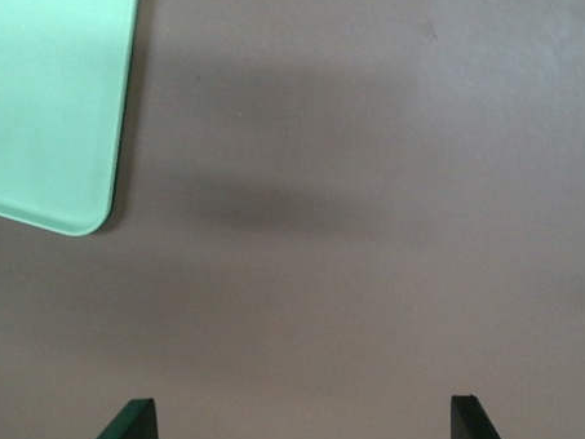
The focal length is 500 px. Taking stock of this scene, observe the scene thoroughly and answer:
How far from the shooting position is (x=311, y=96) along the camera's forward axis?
375 millimetres

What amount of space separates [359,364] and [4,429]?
1.222 ft

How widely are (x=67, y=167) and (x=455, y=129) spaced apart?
311mm

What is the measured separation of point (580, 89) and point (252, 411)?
1.267 feet

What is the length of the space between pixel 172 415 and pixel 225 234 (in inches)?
7.69

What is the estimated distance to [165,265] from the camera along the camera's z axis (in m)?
0.44

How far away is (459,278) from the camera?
39.4 centimetres

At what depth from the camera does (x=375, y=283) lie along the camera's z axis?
16.10 inches

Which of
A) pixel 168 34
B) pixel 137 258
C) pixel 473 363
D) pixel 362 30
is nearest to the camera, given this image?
pixel 362 30

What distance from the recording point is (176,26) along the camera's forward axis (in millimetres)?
379

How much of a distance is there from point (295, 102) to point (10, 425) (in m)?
0.44

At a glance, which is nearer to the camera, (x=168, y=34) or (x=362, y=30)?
(x=362, y=30)

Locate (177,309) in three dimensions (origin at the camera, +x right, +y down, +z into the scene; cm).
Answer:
(-10.1, 7.9, 45.0)

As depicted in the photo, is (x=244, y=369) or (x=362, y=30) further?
(x=244, y=369)

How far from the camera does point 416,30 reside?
34.8 cm

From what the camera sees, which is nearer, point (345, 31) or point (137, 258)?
point (345, 31)

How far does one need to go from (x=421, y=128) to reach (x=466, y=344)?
0.608ft

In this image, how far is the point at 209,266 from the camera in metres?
0.43

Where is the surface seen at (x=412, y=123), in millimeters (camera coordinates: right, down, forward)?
(89, -72, 367)

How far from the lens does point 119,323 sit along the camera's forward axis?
1.529 feet

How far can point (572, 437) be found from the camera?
416mm

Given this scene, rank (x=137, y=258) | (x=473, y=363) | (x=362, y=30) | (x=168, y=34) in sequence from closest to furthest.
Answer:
(x=362, y=30)
(x=168, y=34)
(x=473, y=363)
(x=137, y=258)

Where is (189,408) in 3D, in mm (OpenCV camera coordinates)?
(-97, 179, 480)
